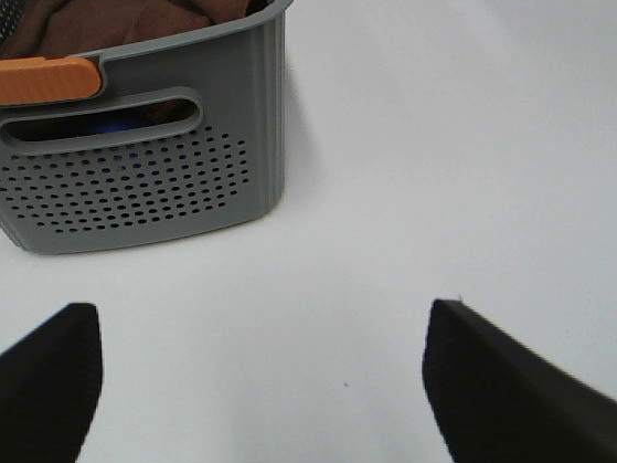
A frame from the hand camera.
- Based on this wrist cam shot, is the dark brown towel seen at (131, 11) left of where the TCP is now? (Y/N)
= Y.
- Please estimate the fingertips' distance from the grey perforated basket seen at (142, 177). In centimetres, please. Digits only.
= 27.1
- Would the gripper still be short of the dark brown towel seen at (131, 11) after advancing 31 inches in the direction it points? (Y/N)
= N.
